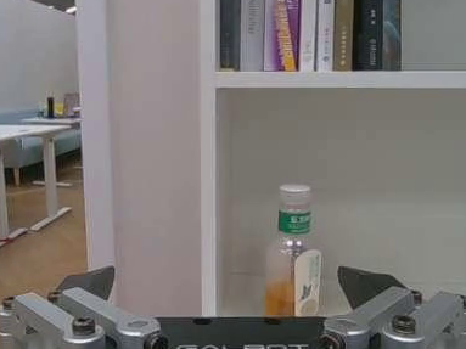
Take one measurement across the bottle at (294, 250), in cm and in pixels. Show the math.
Physical size: about 6.1 cm
Endpoints: (268, 249), (318, 251)
Size in the image = sqrt((318 - 268)^2 + (251 - 249)^2) = 50 px
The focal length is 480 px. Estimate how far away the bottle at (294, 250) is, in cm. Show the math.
Depth = focal length * physical size / size in the image = 480 * 6.1 / 50 = 58.6 cm
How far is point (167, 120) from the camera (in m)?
0.821
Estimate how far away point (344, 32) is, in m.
0.561
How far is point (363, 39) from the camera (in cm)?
57.2
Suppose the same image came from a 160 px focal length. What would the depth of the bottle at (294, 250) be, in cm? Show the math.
Depth = focal length * physical size / size in the image = 160 * 6.1 / 50 = 19.5 cm
